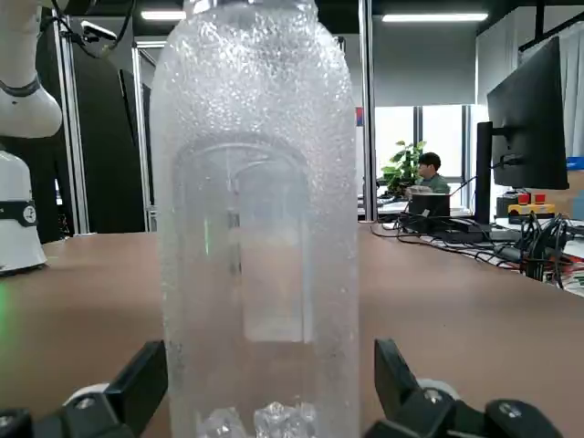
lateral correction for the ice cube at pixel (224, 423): Left
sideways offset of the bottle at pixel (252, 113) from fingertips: Left: 0.6 centimeters
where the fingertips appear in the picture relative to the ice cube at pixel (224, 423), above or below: Above
